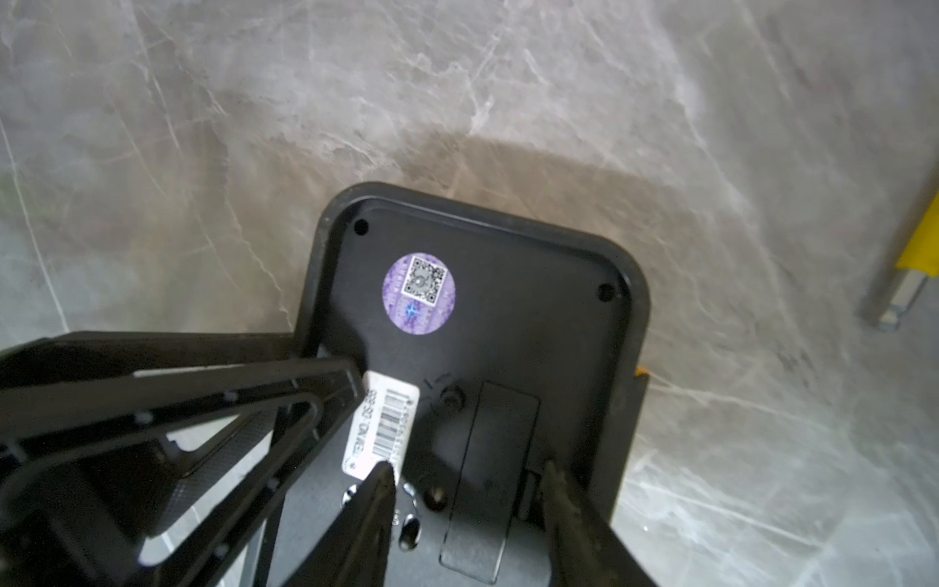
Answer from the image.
**Question:** Is the gripper pointing at the round purple sticker at (418, 288) tightly enough, meaning within 20 millimeters?
1) No
2) Yes
**Answer:** 1)

**Question:** Quick check: fingertips to the round purple sticker at (418, 288), along the approach axis, how far?
1) 7 millimeters
2) 14 millimeters
3) 28 millimeters
**Answer:** 3)

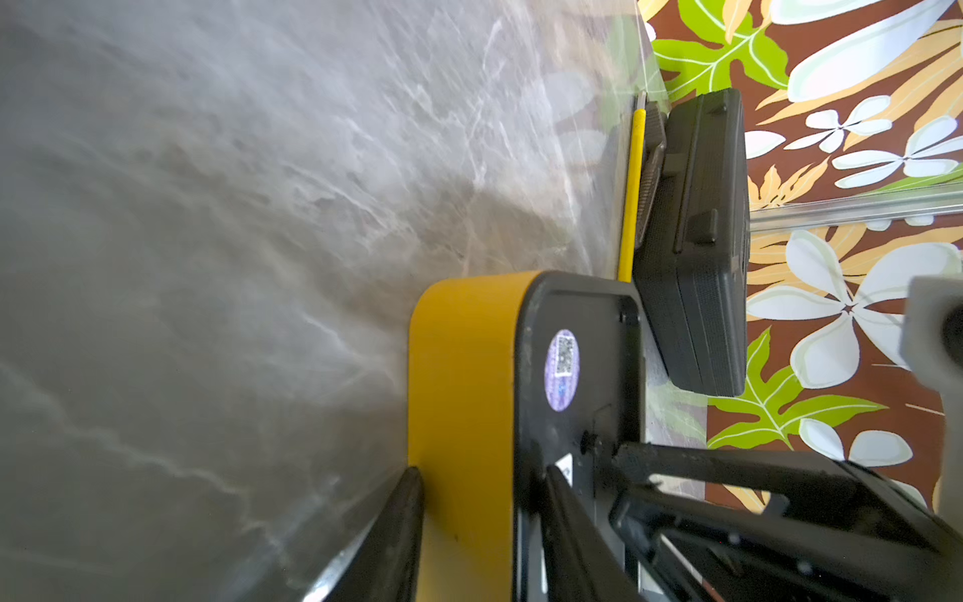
**Question:** Quick check: fingertips to the black case at (690, 264), along the approach axis, how far?
1) 163 millimeters
2) 97 millimeters
**Answer:** 1)

